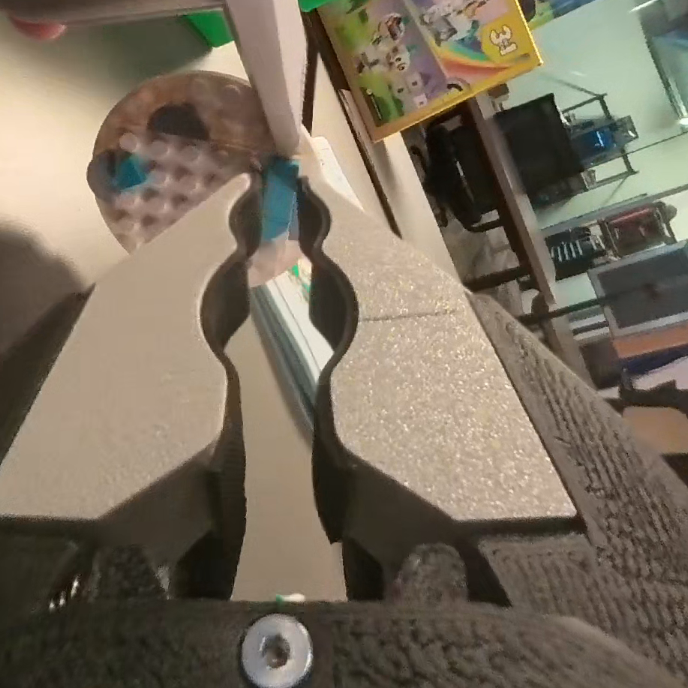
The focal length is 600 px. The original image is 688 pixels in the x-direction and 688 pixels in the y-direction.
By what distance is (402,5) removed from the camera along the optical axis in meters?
0.446

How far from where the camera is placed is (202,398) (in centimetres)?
7.9

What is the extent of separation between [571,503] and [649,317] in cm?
216.4

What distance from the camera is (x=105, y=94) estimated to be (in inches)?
7.60

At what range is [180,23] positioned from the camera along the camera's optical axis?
0.830ft

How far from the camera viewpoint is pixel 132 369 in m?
0.082

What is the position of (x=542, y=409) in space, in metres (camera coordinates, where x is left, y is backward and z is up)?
(-0.025, -0.082, -0.007)

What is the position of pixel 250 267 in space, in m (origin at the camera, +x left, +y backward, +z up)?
(0.024, -0.152, 0.020)

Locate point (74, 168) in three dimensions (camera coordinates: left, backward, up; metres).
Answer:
(0.083, -0.172, 0.054)

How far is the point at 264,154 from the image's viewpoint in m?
0.141

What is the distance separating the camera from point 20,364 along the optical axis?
0.267 feet

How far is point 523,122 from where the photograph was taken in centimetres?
307.9

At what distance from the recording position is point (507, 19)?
43.4 centimetres
